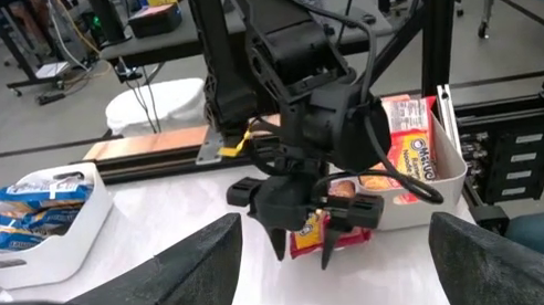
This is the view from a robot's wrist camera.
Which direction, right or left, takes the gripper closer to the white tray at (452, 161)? right
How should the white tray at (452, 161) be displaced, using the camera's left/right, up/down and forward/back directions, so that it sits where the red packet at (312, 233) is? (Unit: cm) left by 19.5 cm, down by 9.3 cm, back by 3.6 cm
